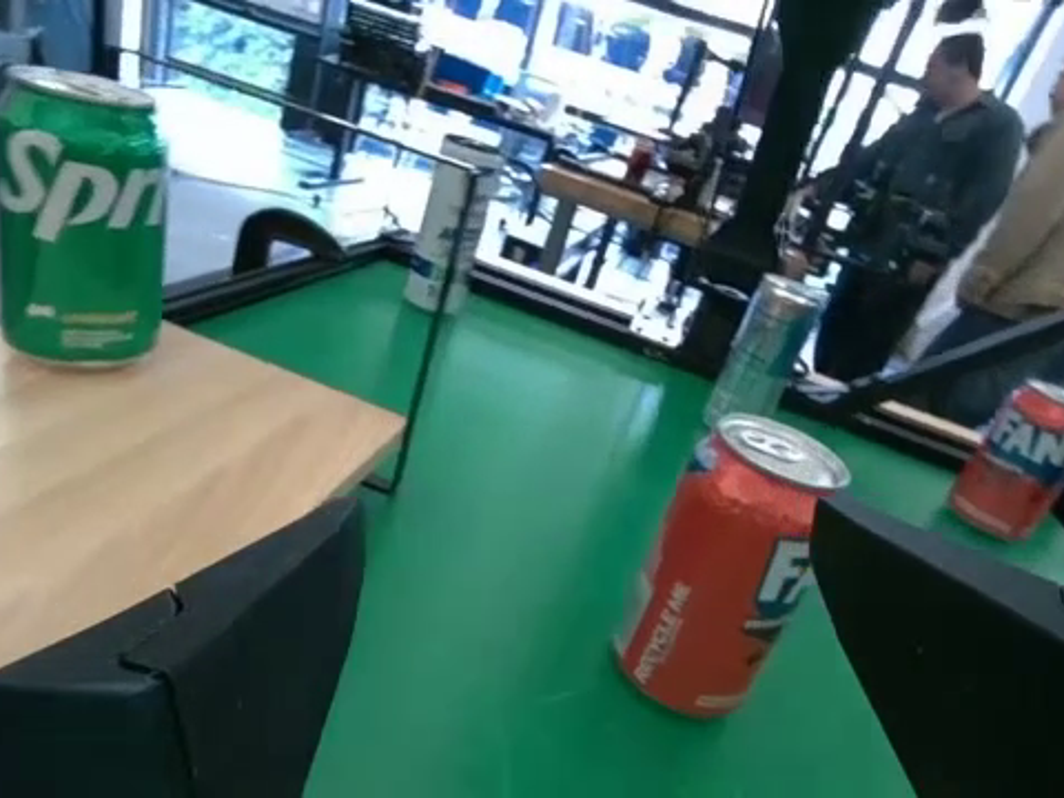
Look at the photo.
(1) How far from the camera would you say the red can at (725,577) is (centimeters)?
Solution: 29.0 centimeters
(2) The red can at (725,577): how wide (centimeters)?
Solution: 6.0 centimeters
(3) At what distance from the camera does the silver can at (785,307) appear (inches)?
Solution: 23.0 inches
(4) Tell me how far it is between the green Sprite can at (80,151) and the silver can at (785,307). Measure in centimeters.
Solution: 49.1 centimeters
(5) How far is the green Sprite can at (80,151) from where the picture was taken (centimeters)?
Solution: 28.9 centimeters
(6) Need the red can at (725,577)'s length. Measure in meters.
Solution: 0.134 meters
